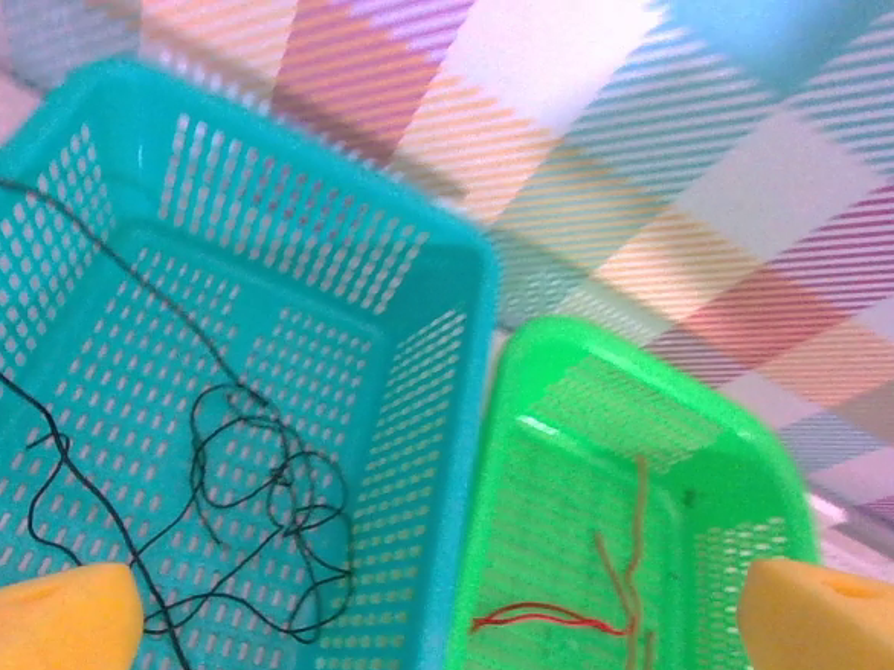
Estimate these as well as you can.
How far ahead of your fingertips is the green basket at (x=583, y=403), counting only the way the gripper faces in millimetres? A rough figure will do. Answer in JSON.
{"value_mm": 323}
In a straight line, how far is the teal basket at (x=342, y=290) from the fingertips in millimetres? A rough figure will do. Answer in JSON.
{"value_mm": 355}
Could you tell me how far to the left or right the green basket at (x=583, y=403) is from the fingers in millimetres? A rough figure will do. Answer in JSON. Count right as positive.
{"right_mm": 112}
